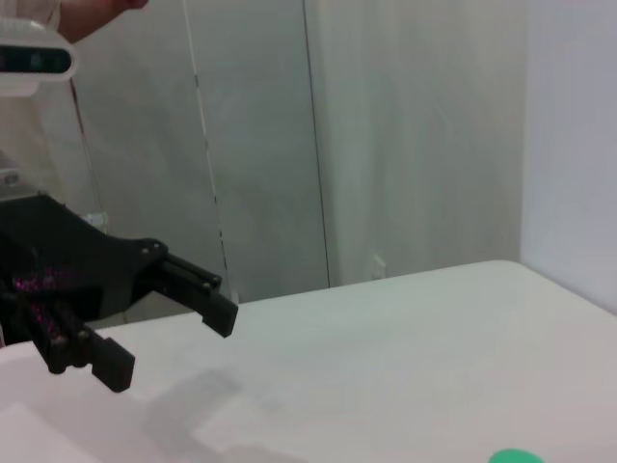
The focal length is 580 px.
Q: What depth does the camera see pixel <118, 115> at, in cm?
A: 157.1 cm.
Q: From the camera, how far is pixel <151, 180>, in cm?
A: 163.5 cm.
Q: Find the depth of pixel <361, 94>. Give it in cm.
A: 138.0 cm.
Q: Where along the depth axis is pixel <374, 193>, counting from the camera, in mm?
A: 1412 mm.
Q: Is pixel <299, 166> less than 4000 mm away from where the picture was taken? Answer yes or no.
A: Yes.
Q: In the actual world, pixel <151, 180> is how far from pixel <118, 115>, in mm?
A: 194 mm.
